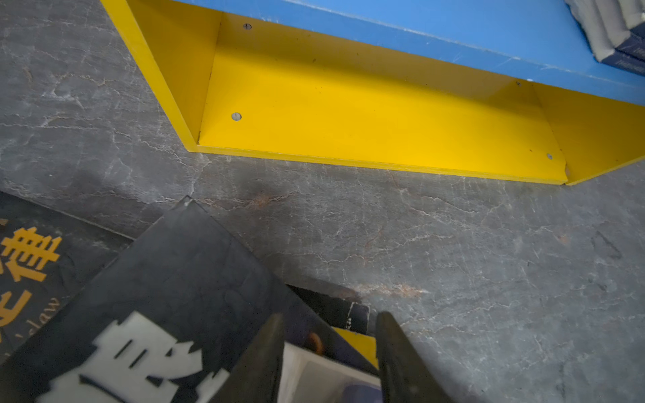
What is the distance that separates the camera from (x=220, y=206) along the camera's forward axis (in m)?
0.212

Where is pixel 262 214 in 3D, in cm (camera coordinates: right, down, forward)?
(-6.2, 1.5, 21.8)

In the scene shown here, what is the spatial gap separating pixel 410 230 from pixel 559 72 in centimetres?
16.3

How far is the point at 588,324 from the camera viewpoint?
0.259 meters

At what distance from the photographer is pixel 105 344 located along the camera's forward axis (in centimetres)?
10.3

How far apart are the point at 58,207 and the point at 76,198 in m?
0.012

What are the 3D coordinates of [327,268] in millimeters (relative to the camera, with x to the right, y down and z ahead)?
(1, 62, 215)

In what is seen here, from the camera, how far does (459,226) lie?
266 millimetres

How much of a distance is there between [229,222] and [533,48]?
0.263 metres

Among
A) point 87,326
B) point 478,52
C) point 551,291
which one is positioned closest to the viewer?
point 87,326

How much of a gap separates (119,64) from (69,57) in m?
0.043

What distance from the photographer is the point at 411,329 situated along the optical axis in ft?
0.697

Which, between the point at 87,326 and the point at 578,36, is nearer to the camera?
the point at 87,326

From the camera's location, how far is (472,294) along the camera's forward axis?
239 mm

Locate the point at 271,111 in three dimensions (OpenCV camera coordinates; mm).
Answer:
(-61, -87, 245)

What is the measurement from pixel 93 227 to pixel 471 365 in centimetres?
32.4

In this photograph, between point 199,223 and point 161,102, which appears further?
point 161,102

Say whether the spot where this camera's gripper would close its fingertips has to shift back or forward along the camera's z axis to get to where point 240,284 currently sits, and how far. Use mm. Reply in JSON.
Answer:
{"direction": "forward", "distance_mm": 35}

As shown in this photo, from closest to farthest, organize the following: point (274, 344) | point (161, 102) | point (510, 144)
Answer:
1. point (274, 344)
2. point (161, 102)
3. point (510, 144)

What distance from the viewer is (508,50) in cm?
14.4

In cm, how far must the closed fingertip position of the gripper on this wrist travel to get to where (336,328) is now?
9.8

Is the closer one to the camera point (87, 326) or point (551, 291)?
point (87, 326)

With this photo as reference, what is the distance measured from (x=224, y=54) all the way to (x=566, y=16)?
1.052 ft

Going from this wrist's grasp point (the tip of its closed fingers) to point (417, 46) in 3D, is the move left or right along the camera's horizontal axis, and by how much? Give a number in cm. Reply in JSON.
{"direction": "right", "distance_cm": 5.4}

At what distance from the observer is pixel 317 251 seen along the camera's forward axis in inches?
8.60

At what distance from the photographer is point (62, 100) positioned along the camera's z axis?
213 mm

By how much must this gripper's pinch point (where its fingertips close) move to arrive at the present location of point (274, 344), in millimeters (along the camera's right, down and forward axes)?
(-18, -3, -15)
